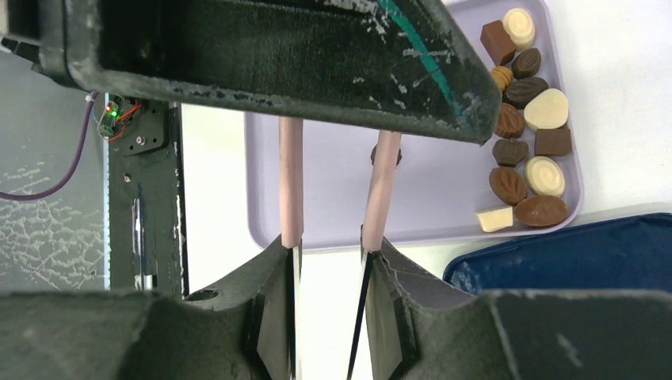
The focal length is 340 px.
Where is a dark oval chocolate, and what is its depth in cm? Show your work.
Position in the image: (525, 65)
Opposite edges: (523, 51), (530, 76)
Span in the image = √((530 - 523)² + (76 - 51)²) = 26 px
Real span ≈ 2.2 cm
Depth = focal length · real span / span in the image = 340 · 2.2 / 26 = 28.8 cm
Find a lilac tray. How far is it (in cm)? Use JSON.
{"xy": [441, 188], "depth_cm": 31.2}
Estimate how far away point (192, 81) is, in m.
0.067
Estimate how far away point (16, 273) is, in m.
0.498
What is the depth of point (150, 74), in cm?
6.4
